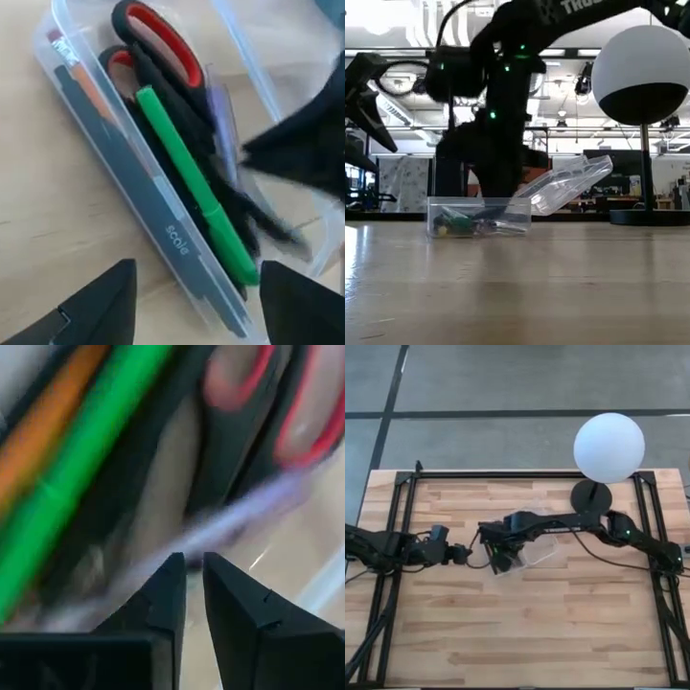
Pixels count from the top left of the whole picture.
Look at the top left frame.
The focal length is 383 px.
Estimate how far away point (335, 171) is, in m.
0.190
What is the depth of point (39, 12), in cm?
19.6
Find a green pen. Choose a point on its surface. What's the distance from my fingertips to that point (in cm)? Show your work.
Where the fingertips would meet: pixel (199, 277), depth ~ 11.0 cm
Green pen: pixel (191, 188), depth ~ 19.9 cm
Forward = object depth - fingertip depth = 19.9 - 11.0 = 8.9 cm
Right of the fingertips ~ 0.4 cm
Down from the fingertips ~ -3.1 cm
Distance = sqrt(forward**2 + right**2 + down**2) = sqrt(8.9**2 + 0.4**2 + (-3.1)**2) = 9.4 cm
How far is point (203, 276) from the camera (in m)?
0.201
